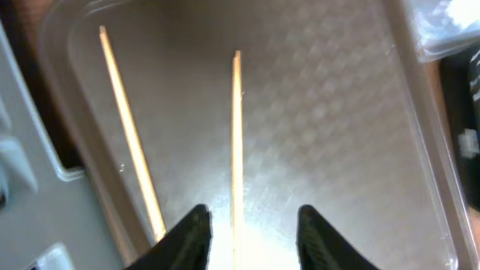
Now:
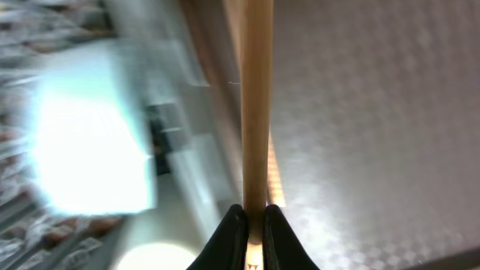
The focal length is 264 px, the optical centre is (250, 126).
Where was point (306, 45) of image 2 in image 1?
[199, 122]
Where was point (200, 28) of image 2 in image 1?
[74, 107]
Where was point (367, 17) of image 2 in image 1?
[260, 91]
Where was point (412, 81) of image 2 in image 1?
[313, 152]
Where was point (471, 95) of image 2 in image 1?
[371, 163]
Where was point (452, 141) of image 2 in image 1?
[359, 210]
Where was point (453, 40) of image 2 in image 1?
[347, 111]
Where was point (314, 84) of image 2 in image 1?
[211, 162]
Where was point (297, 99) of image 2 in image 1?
[193, 178]
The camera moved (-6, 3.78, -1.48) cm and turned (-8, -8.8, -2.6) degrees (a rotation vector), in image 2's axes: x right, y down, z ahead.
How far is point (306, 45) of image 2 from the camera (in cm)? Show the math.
In image 1: (199, 122)
Lens distortion: small
Without the rotation = (199, 122) rotated by (8, 8.8, 2.6) degrees = (241, 84)
Shift in x = 241 - 306 = -65 px
Pixels from centre = 241 - 250 = -9 px
Depth = (focal length * move right - pixels from centre * move ahead) / shift = (264 * (-6) - (-9) * (-1.48)) / (-65) = (-1584 - 13.32) / (-65) = -1597.32 / (-65) = 24.6 cm
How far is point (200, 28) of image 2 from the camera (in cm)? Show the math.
In image 1: (74, 107)
Lens distortion: small
Without the rotation = (74, 107) rotated by (8, 8.8, 2.6) degrees = (126, 66)
Shift in x = 126 - 200 = -74 px
Pixels from centre = 126 - 250 = -124 px
Depth = (focal length * move right - pixels from centre * move ahead) / shift = (264 * (-6) - (-124) * (-1.48)) / (-74) = (-1584 - 183.52) / (-74) = -1767.52 / (-74) = 23.9 cm
